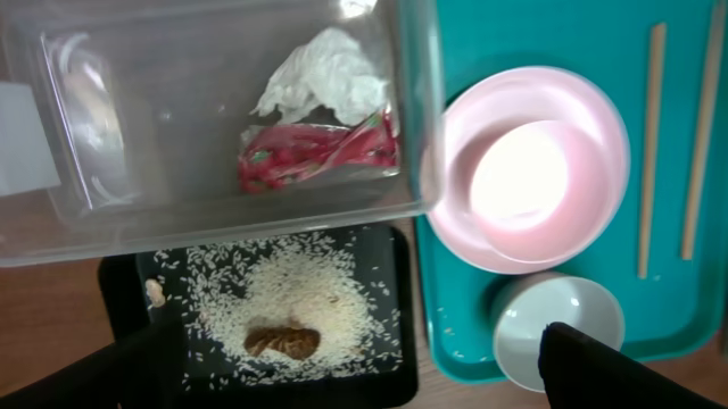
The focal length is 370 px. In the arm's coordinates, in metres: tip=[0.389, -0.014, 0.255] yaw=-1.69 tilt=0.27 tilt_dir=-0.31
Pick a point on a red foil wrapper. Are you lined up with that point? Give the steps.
Red foil wrapper: pixel (319, 153)
Spot straight below the gripper: (349, 190)
Gap right in the image ≈ -0.026 m
Gap up in the image ≈ 0.034 m
Image right, in the arm's axes = (cos(yaw), sin(yaw)) = (cos(-1.69), sin(-1.69)) = (-0.119, -0.993)
Image up, in the arm's axes = (-sin(yaw), cos(yaw)) = (0.993, -0.119)
Move = gap right × image right + gap up × image up = -0.026 × (-0.119, -0.993) + 0.034 × (0.993, -0.119) = (0.037, 0.022) m
Target = tip + move = (0.389, -0.014) + (0.037, 0.022) = (0.426, 0.008) m
Length of the move = √(0.037² + 0.022²) = 0.043 m
Lined up (within 0.02 m)? 0.043 ≥ 0.02, so no
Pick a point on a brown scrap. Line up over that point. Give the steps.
Brown scrap: pixel (279, 339)
Spot straight below the gripper: (349, 190)
Gap right in the image ≈ -0.068 m
Gap up in the image ≈ -0.146 m
Image right, in the arm's axes = (cos(yaw), sin(yaw)) = (cos(-1.69), sin(-1.69)) = (-0.119, -0.993)
Image up, in the arm's axes = (-sin(yaw), cos(yaw)) = (0.993, -0.119)
Move = gap right × image right + gap up × image up = -0.068 × (-0.119, -0.993) + (-0.146) × (0.993, -0.119) = (-0.137, 0.085) m
Target = tip + move = (0.389, -0.014) + (-0.137, 0.085) = (0.252, 0.071) m
Length of the move = √((-0.137)² + 0.085²) = 0.161 m
Lined up before moving (within 0.02 m)? 0.161 ≥ 0.02, so no
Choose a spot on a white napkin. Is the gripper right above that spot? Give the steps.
White napkin: pixel (324, 78)
Spot straight below the gripper: (349, 190)
Gap right in the image ≈ -0.020 m
Gap up in the image ≈ 0.093 m
Image right, in the arm's axes = (cos(yaw), sin(yaw)) = (cos(-1.69), sin(-1.69)) = (-0.119, -0.993)
Image up, in the arm's axes = (-sin(yaw), cos(yaw)) = (0.993, -0.119)
Move = gap right × image right + gap up × image up = -0.020 × (-0.119, -0.993) + 0.093 × (0.993, -0.119) = (0.095, 0.009) m
Target = tip + move = (0.389, -0.014) + (0.095, 0.009) = (0.484, -0.005) m
Length of the move = √(0.095² + 0.009²) = 0.095 m
Lined up (within 0.02 m)? 0.095 ≥ 0.02, so no
